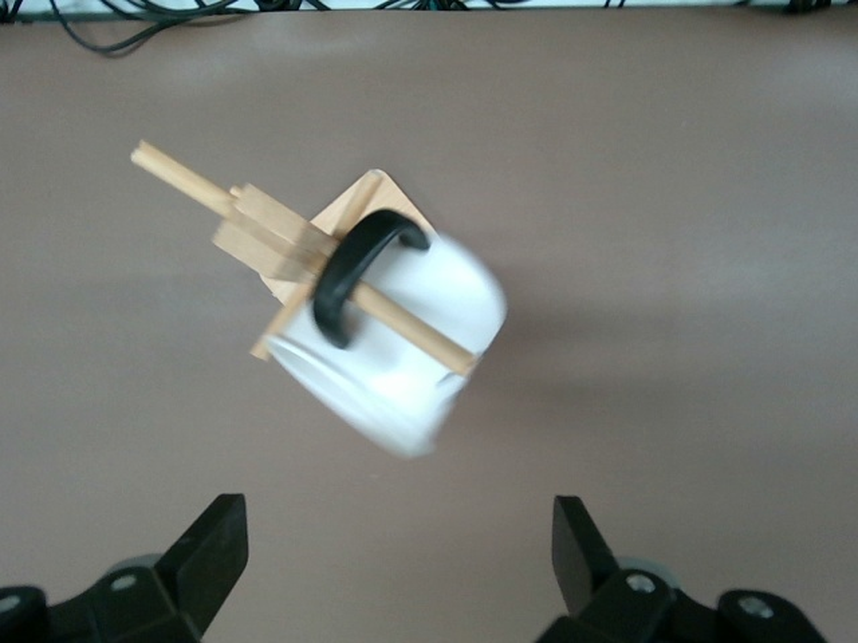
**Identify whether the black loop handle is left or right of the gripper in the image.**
left

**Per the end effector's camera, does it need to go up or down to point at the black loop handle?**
up

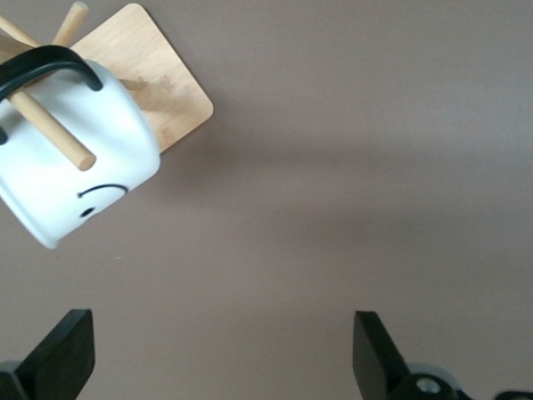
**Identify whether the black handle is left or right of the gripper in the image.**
left

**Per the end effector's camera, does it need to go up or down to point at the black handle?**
up

